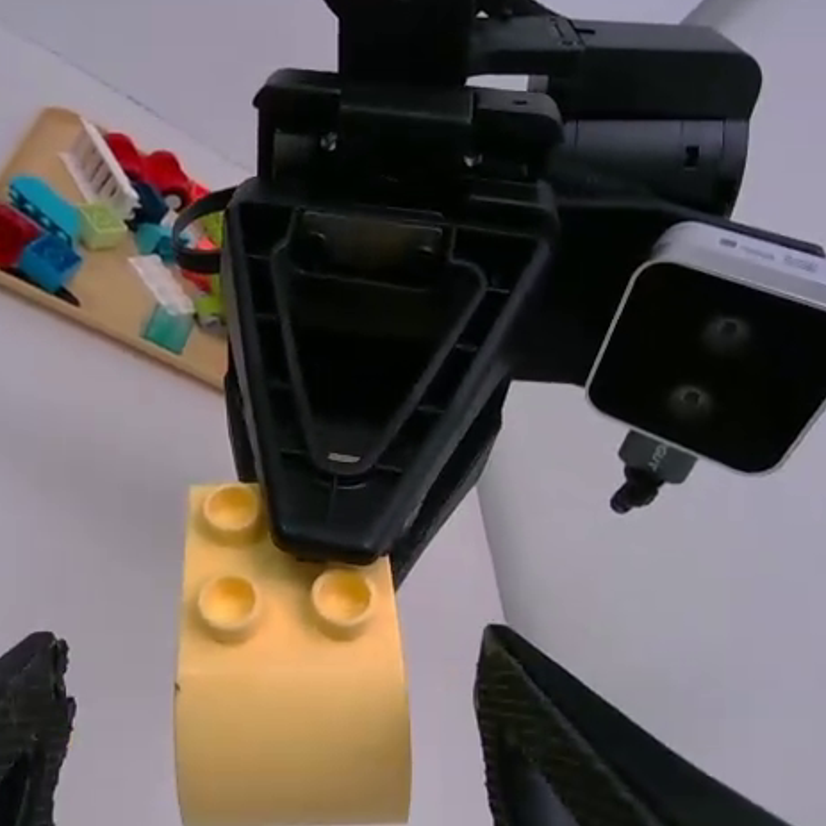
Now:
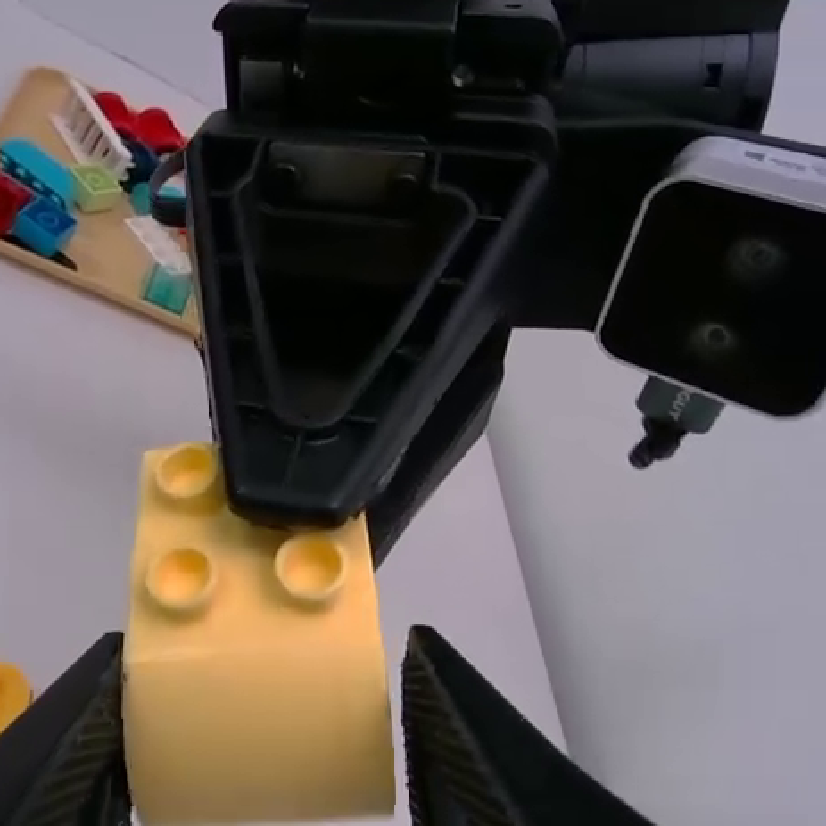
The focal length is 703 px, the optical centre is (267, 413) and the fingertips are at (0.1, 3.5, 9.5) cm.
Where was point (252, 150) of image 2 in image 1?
[287, 218]
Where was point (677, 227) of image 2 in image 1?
[659, 302]
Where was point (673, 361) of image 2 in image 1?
[653, 418]
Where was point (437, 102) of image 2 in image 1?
[453, 183]
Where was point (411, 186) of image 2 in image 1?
[429, 257]
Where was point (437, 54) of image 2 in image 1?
[451, 138]
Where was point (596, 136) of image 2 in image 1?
[590, 213]
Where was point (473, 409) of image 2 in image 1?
[475, 456]
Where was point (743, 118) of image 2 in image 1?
[717, 197]
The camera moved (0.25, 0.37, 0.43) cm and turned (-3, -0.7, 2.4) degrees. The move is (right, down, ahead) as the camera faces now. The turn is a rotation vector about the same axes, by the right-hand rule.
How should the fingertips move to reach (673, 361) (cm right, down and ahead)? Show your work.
Same point in image 1: (653, 418)
Lens distortion: small
Without the rotation = (653, 418) rotated by (3, 0.7, -2.4) degrees = (664, 365)
Disparity in x = 664 - 673 = -9 px, too small to triangulate
Depth by eye: about 14.5 cm
Right of the camera = (x - centre x) * depth / focal length = (673 - 267) * 14.5 / 703 = 8.4 cm
Down from the camera = (y - centre y) * depth / focal length = (361 - 413) * 14.5 / 703 = -1.1 cm
From the fingertips = (right, down, depth) - fingertips = (8.4, -1.1, 14.5) - (0.1, 3.5, 9.5) = (8.3, -4.6, 5.0) cm
If I closed now, would that point be between the fingertips? no
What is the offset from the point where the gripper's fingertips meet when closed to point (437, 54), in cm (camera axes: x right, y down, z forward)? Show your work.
Same point in image 1: (451, 138)
Lens distortion: small
Without the rotation = (451, 138) rotated by (3, 0.7, -2.4) degrees = (452, 86)
Disparity in y = 86 - 54 = 32 px
Pixels from centre = 86 - 413 = -327 px
Depth = (focal length * move down - pixels from centre * move ahead) / disparity = (703 * 0.37 - (-327) * 0.43) / 32 = (260.11 - (-140.61)) / 32 = 400.72 / 32 = 12.5 cm
Right of the camera = (x - centre x) * depth / focal length = (437 - 267) * 12.5 / 703 = 3.0 cm
Down from the camera = (y - centre y) * depth / focal length = (54 - 413) * 12.5 / 703 = -6.4 cm
From the fingertips = (right, down, depth) - fingertips = (3.0, -6.4, 12.5) - (0.1, 3.5, 9.5) = (2.9, -9.9, 3.0) cm
If I closed now, would that point be between the fingertips? no
